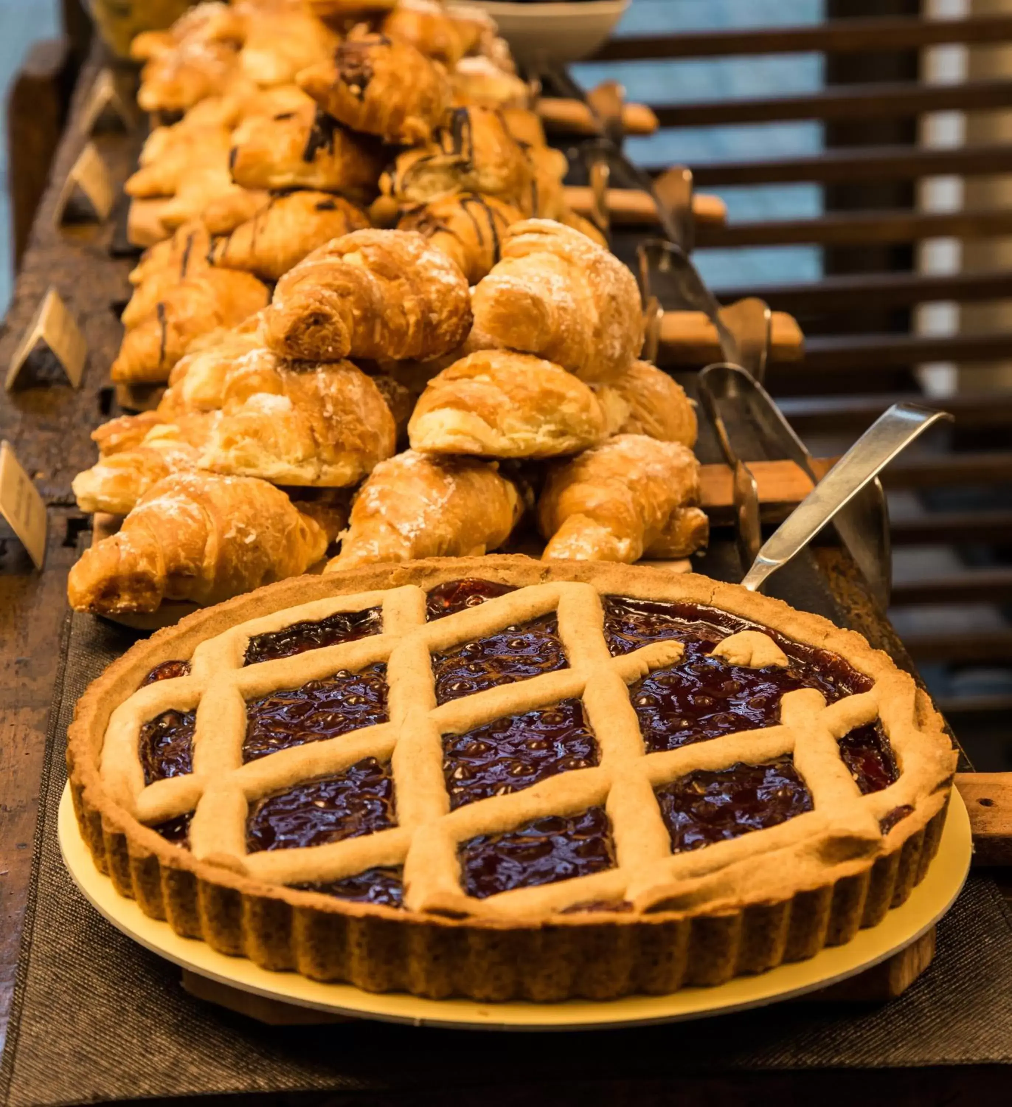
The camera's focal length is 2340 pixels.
### Can you estimate how long the golden pastry crust @ (506, 929) is, in cm?
28 cm

### Looking at this photo, what's the depth of the croissant @ (196, 546), in cm?
93 cm

### Guess how far the golden pastry crust @ (506, 929) is from the lens. [cm]
72 cm

